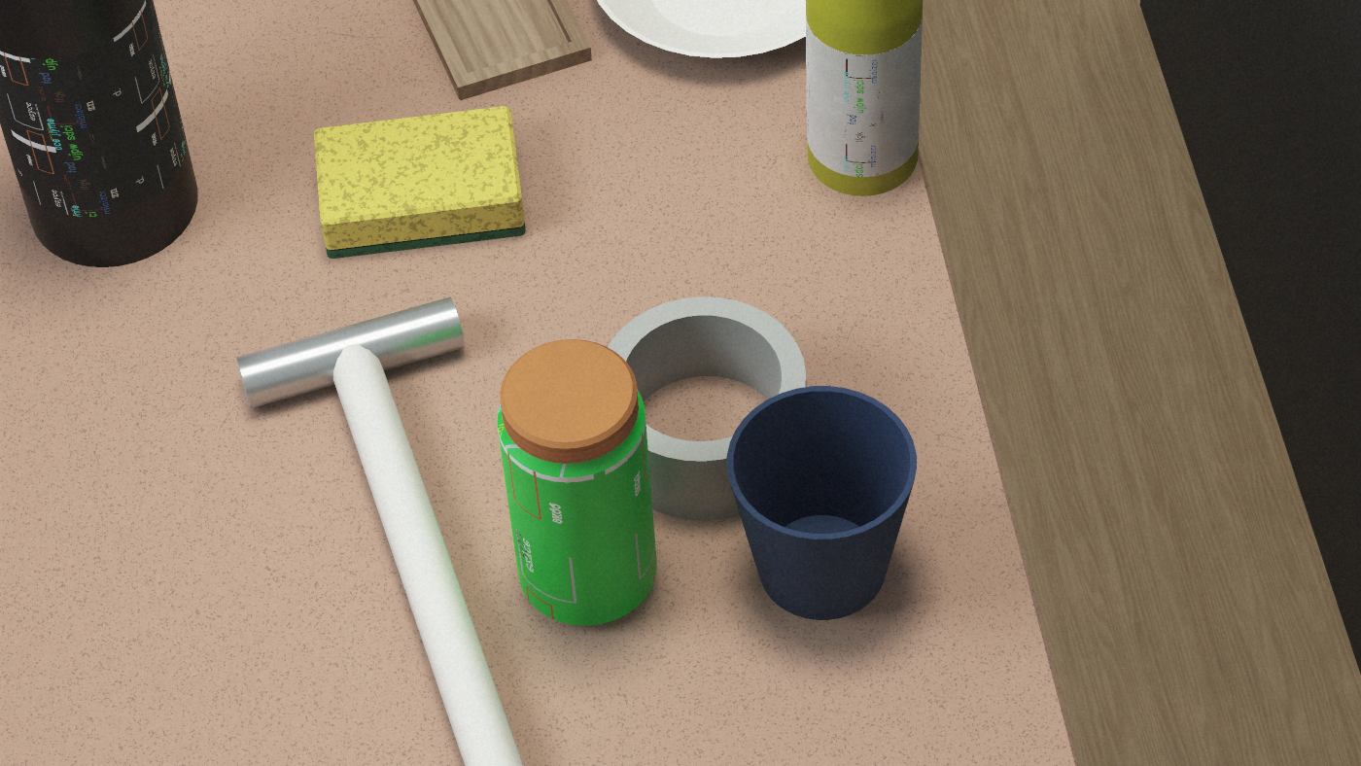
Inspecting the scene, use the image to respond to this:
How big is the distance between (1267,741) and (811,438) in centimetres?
87.4

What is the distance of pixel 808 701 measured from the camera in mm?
1472

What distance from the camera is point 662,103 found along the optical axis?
5.585 feet

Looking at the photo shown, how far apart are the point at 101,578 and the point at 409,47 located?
1.204 feet

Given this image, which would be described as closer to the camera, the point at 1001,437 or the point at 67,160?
the point at 67,160

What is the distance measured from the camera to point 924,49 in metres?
2.68

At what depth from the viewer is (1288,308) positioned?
235.1 centimetres

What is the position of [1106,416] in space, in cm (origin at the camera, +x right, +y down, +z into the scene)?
(32.4, 2.6, 244.2)

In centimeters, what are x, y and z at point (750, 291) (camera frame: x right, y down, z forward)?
(3.6, -4.6, 162.2)

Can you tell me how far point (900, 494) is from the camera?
1467 mm

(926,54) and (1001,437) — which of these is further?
(926,54)

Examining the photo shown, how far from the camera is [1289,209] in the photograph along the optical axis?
230.8cm

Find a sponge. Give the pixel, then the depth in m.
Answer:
(418, 182), 1.635 m

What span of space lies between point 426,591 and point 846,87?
1.092 feet

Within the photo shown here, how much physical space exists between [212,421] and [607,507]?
25.6cm

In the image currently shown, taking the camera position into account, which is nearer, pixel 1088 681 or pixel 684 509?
pixel 684 509

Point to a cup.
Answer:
[821,488]

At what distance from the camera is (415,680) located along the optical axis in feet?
4.88

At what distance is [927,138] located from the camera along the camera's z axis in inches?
103.20
